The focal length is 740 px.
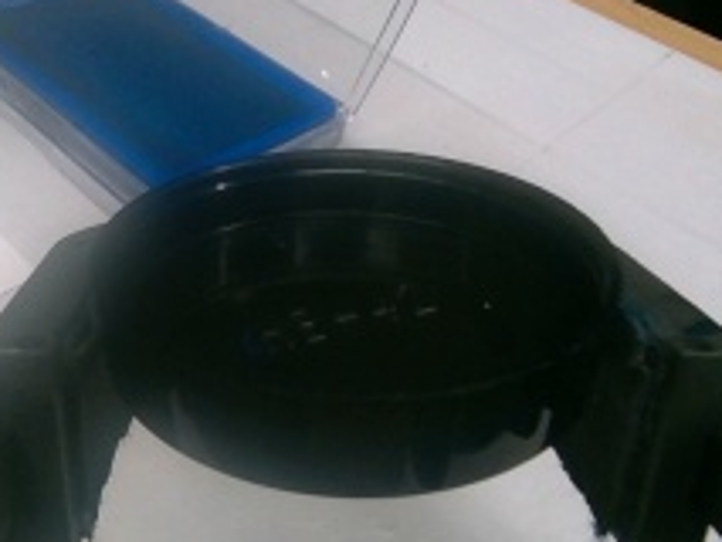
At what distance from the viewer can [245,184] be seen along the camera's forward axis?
120 mm

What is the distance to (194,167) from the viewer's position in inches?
8.87

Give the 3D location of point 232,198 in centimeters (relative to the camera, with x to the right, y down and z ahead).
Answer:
(-2.1, -1.2, 12.0)

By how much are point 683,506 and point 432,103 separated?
9.93 inches

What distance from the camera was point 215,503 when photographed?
165 millimetres

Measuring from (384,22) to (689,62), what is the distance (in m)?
0.211

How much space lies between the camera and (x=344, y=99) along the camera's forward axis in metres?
0.282

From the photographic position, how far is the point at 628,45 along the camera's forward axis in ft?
1.311

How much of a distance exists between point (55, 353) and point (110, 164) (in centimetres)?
16.5

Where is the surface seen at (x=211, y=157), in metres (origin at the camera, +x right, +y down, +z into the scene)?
(-0.048, -0.036, 0.231)

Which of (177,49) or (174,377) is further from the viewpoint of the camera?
(177,49)

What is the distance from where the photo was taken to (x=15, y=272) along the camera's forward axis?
197mm

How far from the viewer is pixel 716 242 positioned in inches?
11.32

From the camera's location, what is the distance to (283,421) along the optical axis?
73 mm

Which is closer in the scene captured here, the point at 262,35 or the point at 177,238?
the point at 177,238

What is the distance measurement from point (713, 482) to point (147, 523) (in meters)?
0.119

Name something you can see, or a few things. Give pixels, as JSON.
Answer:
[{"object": "black round cap", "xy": [364, 313]}]

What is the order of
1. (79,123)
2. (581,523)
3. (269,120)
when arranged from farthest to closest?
(269,120) → (79,123) → (581,523)
